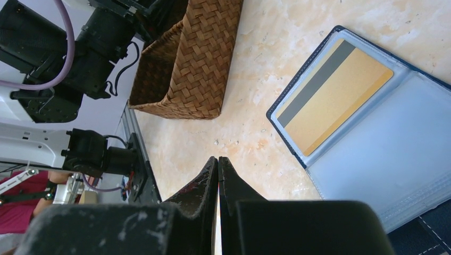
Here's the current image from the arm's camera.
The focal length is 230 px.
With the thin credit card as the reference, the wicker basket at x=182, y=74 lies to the left in the picture.
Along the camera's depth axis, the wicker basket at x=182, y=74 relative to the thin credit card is farther.
